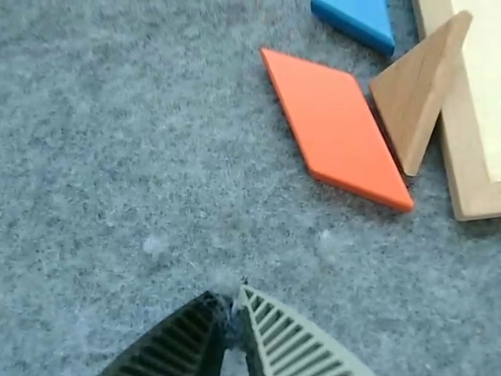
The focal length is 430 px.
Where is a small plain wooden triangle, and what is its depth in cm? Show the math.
Pixel: (410, 90)
Edge pixels: (383, 72), (445, 96)
Apparent size = √((445 − 383)² + (96 − 72)²) = 66 px
Physical size ≈ 2.2 cm
Depth = focal length × physical size / apparent size = 430 × 2.2 / 66 = 14.3 cm
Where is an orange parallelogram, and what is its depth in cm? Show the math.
Pixel: (343, 145)
Edge pixels: (300, 146), (371, 113)
Apparent size = √((371 − 300)² + (146 − 113)²) = 78 px
Physical size ≈ 2.5 cm
Depth = focal length × physical size / apparent size = 430 × 2.5 / 78 = 13.8 cm
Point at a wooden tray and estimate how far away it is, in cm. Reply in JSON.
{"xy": [499, 110], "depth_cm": 13.7}
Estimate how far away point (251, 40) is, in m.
0.17
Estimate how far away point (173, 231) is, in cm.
15.8
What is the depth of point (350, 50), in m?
0.16
